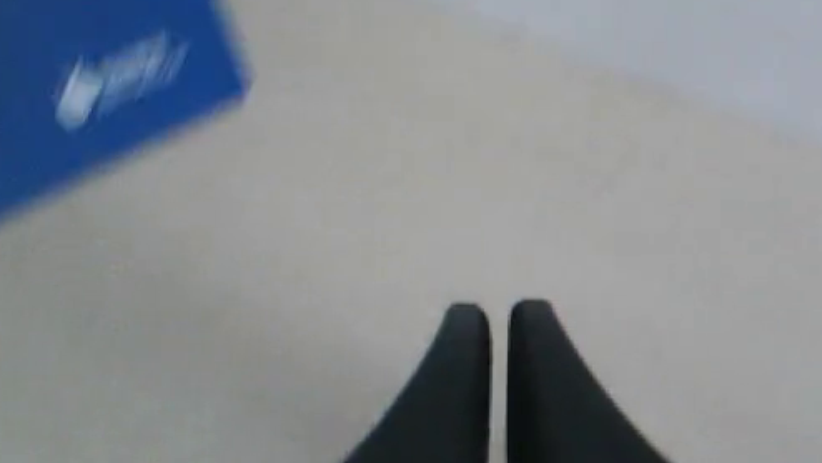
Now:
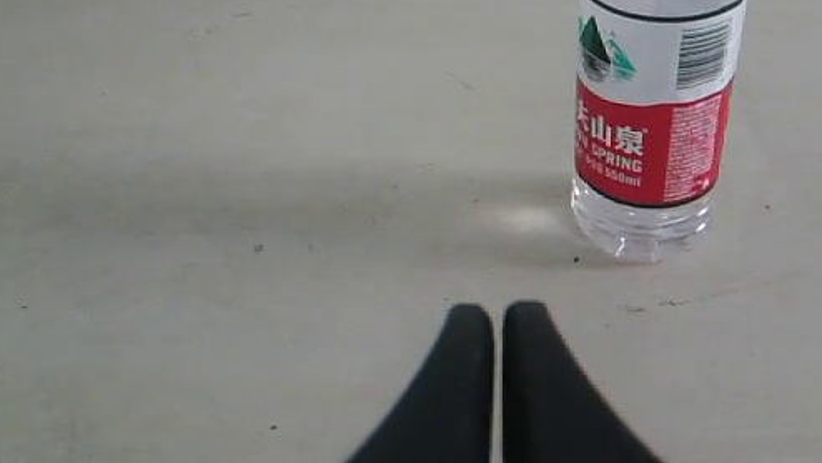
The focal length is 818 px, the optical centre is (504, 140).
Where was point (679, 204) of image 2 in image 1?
out of view
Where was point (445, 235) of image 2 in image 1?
out of view
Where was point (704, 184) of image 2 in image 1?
out of view
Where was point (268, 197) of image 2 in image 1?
hidden
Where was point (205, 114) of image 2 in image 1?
[431, 269]
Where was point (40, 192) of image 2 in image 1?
[276, 319]
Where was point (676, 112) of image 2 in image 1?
out of view
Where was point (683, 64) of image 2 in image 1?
out of view
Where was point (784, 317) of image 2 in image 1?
out of view
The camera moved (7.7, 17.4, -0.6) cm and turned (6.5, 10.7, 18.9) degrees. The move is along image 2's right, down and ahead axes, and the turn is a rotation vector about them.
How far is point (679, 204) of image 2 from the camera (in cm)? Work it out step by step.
Match in image 1: out of view, so can't triangulate
Estimated depth ≈ 34.7 cm
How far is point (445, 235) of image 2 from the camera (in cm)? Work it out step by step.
Match in image 1: out of view, so can't triangulate
Estimated depth ≈ 38.6 cm
